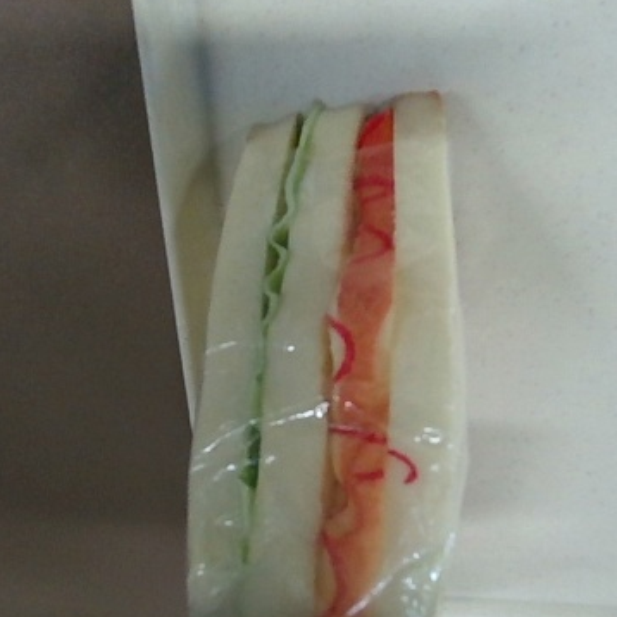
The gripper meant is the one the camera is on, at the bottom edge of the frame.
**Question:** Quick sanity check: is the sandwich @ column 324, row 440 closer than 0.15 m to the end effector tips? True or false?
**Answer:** true

